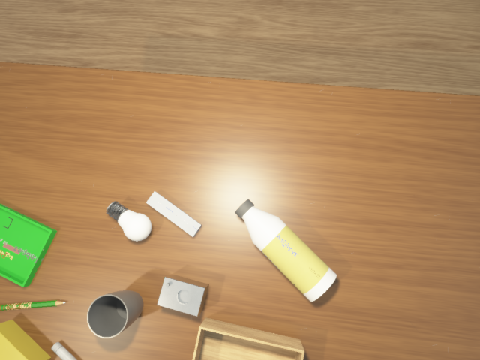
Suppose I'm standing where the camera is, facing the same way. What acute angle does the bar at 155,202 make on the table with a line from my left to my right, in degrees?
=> 35 deg
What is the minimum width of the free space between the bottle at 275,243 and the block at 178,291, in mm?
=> 94 millimetres
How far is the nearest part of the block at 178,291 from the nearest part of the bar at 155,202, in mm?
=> 64 millimetres
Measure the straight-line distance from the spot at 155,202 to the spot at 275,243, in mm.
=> 203 millimetres
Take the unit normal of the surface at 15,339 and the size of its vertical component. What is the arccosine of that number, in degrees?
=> 90 deg
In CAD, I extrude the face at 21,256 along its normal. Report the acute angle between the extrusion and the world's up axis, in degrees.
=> 0 deg
